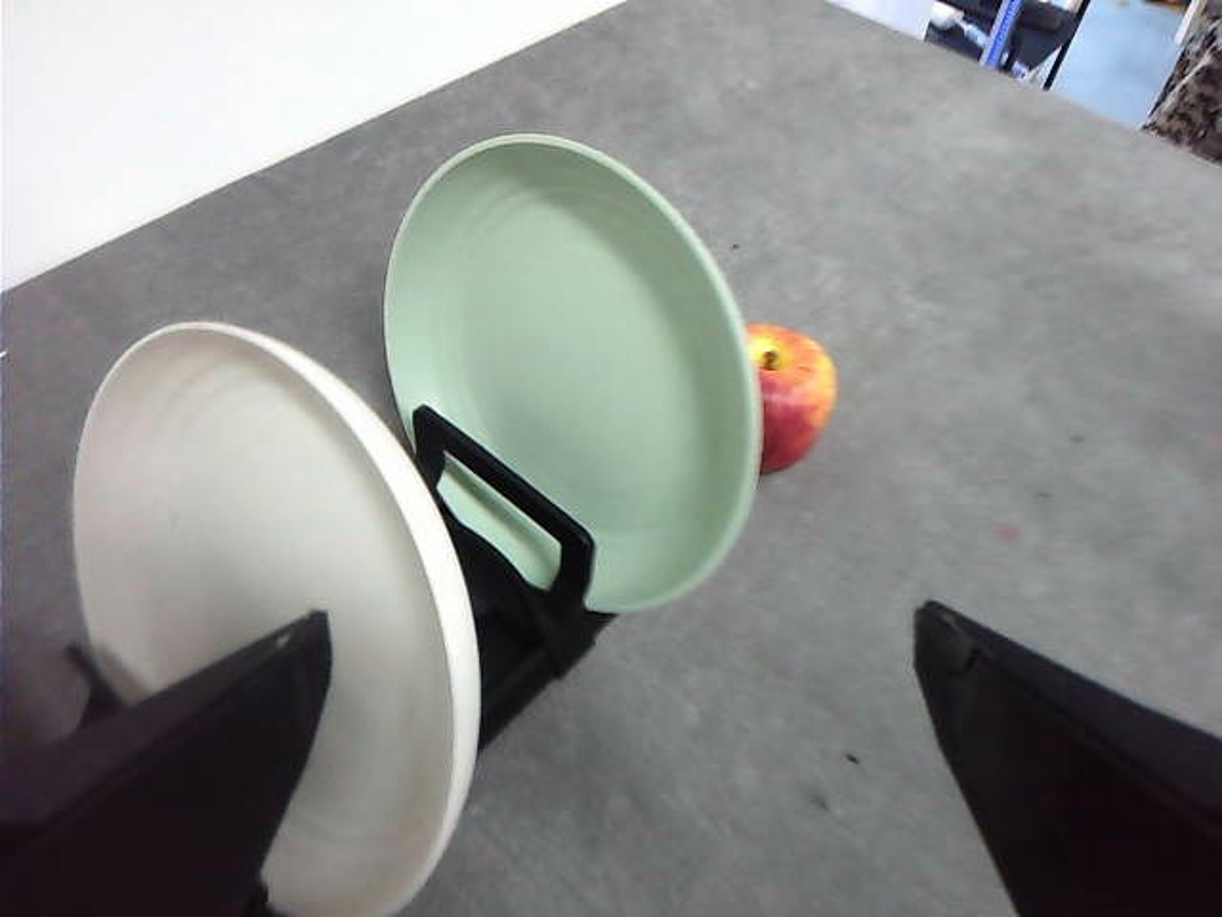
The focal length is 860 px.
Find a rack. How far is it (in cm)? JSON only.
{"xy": [508, 574], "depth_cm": 39.7}
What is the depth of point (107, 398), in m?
0.32
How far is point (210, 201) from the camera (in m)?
0.59
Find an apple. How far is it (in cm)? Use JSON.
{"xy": [793, 390], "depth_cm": 43.6}
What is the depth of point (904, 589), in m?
0.43
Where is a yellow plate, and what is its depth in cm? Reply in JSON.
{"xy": [251, 553], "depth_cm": 32.0}
